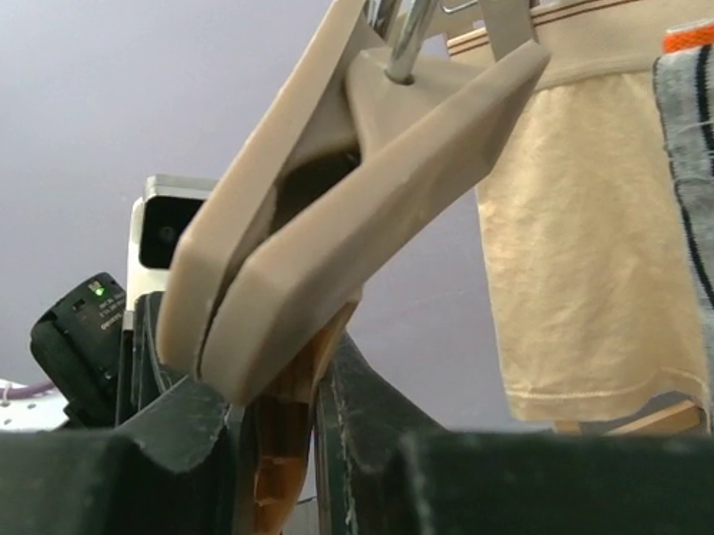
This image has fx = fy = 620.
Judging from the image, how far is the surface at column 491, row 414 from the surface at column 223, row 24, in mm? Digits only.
565
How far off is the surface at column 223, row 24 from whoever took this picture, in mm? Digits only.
641
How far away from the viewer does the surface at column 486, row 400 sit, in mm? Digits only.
796
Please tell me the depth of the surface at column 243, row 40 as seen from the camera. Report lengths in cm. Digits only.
64.8
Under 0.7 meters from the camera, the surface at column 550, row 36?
yes
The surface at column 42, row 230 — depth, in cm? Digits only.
68.8
